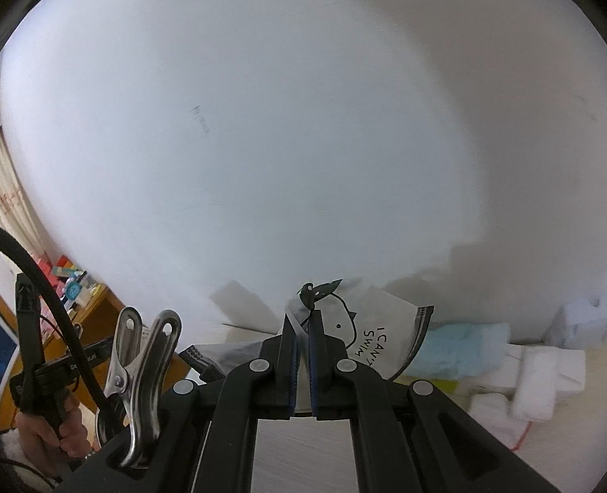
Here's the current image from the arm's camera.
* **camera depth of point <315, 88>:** 17.8 centimetres
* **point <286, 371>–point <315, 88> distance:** 20.6 centimetres
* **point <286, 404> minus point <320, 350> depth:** -2.5 centimetres
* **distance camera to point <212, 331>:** 57.9 centimetres
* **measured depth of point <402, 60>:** 13.9 centimetres
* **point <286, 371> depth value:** 7.9 centimetres
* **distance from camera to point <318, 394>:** 7.0 centimetres
